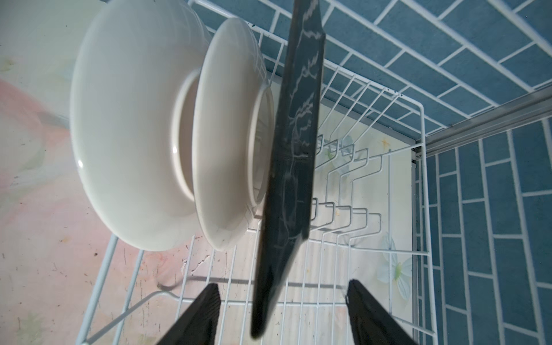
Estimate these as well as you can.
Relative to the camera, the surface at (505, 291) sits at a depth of 31 centimeters.
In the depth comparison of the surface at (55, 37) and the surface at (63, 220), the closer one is the surface at (63, 220).
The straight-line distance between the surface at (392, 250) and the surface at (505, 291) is 18 centimeters.
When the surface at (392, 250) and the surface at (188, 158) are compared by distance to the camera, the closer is the surface at (188, 158).
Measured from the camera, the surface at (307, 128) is 10 centimeters away.
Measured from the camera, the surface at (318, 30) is 12 centimeters away.
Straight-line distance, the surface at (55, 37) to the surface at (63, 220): 22 centimeters.
